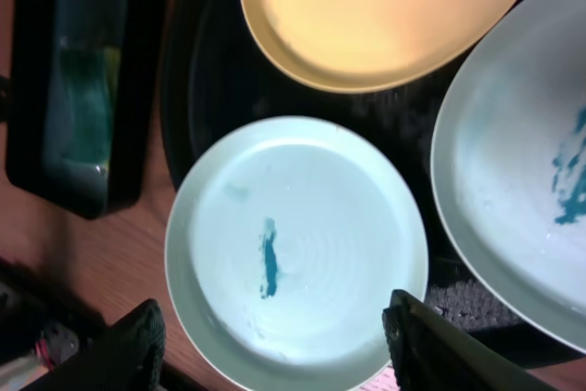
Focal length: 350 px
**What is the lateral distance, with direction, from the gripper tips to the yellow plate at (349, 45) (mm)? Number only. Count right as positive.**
55

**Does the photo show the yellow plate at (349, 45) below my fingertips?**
no

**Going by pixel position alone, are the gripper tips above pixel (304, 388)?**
yes

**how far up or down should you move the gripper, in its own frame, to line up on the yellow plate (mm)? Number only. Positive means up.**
64

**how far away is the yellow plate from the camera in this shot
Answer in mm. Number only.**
235

